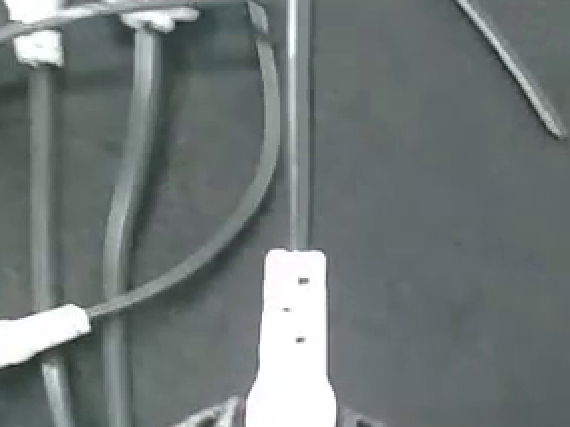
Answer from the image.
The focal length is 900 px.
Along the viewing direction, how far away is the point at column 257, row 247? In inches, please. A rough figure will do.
10 in
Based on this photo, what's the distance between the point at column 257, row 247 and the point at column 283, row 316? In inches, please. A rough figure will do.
5 in
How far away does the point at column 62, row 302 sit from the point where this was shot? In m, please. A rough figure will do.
0.25 m
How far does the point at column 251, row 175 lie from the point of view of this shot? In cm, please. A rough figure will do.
27 cm
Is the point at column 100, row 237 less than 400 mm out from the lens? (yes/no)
yes
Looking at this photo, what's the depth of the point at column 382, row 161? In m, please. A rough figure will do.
0.27 m
